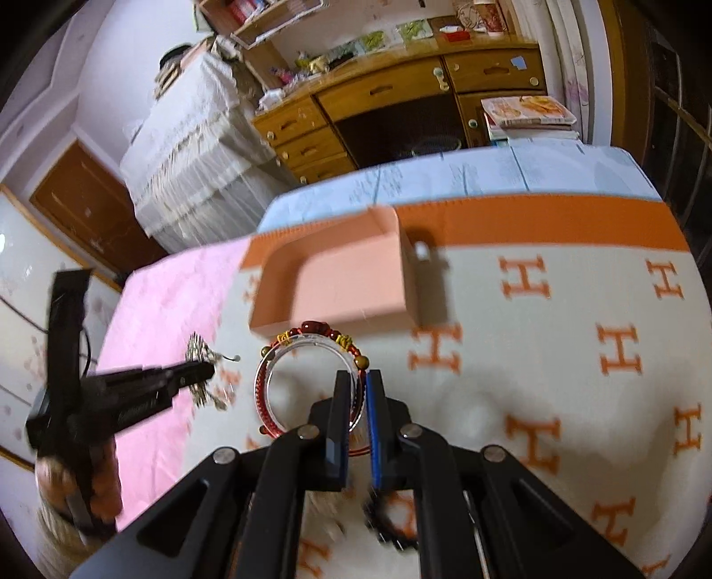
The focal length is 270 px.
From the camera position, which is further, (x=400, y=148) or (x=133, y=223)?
(x=133, y=223)

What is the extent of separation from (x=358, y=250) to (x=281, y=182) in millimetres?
1166

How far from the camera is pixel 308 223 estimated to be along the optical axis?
40.7cm

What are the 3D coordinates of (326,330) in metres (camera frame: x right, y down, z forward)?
(-0.015, 0.012, 0.138)

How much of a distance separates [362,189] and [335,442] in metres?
0.384

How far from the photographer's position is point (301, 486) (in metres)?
0.063

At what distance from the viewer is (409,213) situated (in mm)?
320

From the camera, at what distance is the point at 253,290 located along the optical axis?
15.34 inches

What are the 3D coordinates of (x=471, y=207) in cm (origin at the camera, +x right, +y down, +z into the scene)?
(13.3, -11.6, 28.2)

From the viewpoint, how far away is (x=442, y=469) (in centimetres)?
6.0

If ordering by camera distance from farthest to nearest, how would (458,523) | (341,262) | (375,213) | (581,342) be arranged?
(341,262)
(375,213)
(581,342)
(458,523)

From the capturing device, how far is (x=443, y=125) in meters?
0.949

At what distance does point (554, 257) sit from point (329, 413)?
24.7 cm

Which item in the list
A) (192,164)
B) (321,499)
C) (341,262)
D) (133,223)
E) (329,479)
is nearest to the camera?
(329,479)

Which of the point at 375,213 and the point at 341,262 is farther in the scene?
the point at 341,262

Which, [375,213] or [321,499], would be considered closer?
[321,499]

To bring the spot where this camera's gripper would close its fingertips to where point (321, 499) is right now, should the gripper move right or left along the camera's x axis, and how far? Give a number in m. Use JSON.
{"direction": "left", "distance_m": 0.034}

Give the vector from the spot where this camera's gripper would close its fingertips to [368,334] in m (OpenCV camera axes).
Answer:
(0.009, -0.011, 0.128)

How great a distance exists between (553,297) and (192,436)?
1.552ft

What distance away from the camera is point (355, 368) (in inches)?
5.12

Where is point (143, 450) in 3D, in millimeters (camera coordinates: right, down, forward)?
(-660, 441, 555)

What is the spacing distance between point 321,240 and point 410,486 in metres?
0.301

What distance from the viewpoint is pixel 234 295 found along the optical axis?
1.338 feet

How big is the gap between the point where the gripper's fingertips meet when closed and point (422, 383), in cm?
10.9

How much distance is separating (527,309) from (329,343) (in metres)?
0.176

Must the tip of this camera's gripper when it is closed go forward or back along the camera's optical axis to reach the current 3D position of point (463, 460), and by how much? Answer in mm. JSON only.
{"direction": "back", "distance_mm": 63}

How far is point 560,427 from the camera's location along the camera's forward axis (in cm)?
14.9
